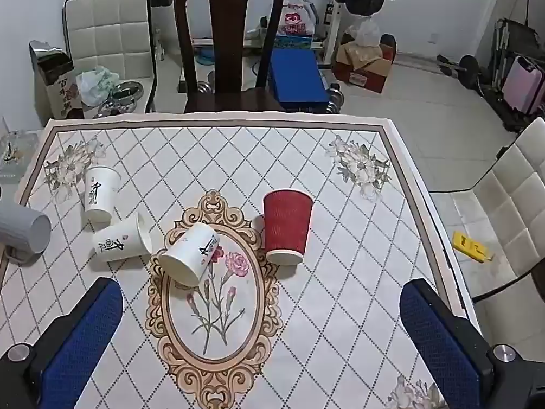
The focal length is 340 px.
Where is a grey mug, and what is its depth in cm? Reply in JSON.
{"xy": [20, 230], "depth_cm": 45.9}
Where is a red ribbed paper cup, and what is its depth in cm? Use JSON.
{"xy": [286, 228], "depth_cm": 52.1}
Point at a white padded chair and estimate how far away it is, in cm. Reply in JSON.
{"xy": [529, 208], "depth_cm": 82.4}
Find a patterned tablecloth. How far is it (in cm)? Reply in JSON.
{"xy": [318, 332], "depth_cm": 47.7}
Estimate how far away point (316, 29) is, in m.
2.159
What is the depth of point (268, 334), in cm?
47.1
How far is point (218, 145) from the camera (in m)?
0.716
